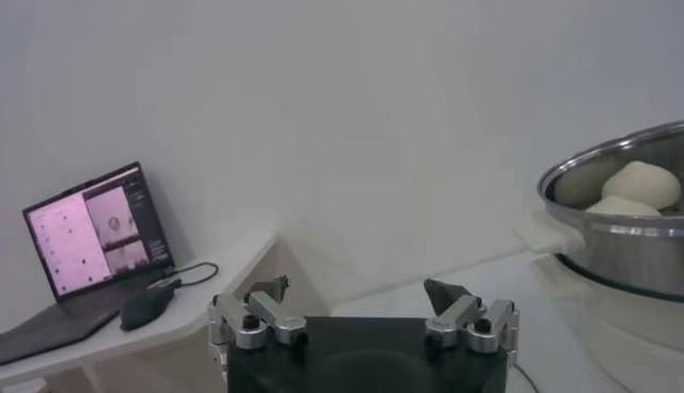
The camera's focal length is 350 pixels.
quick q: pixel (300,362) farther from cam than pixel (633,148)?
No.

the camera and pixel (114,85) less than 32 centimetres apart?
No.

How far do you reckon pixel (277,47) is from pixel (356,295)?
Roughly 54.6 centimetres.

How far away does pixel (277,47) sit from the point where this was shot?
68.5 centimetres.

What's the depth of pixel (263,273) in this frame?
It's about 80.7 centimetres away.

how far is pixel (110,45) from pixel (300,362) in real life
Around 84.8 centimetres, point to point.

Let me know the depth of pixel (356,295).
78.9 centimetres, roughly.

